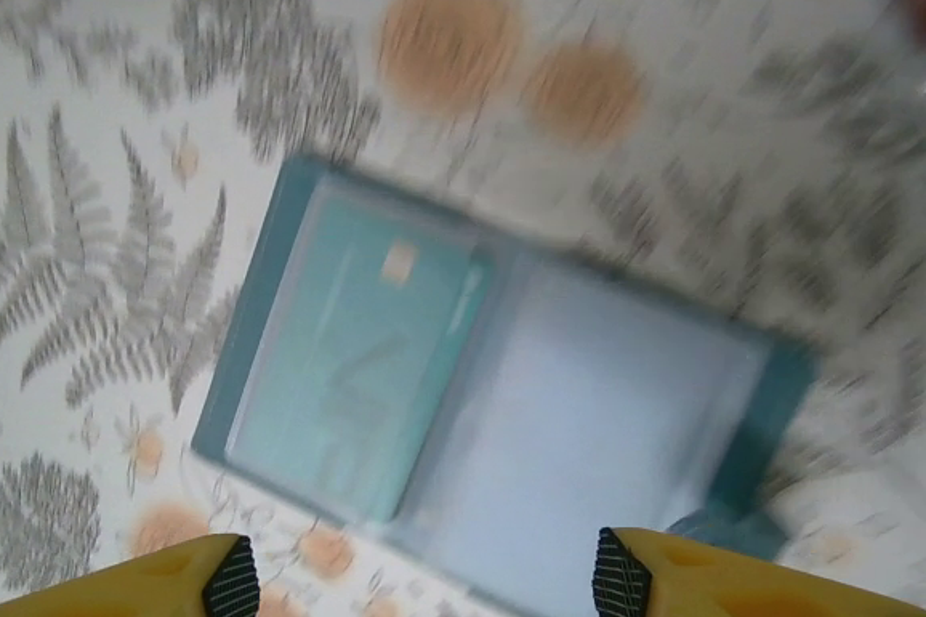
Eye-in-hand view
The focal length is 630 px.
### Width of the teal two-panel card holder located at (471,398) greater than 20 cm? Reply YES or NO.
NO

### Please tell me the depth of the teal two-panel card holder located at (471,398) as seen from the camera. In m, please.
0.179 m

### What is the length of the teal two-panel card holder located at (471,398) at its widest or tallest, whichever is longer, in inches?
6.7 in

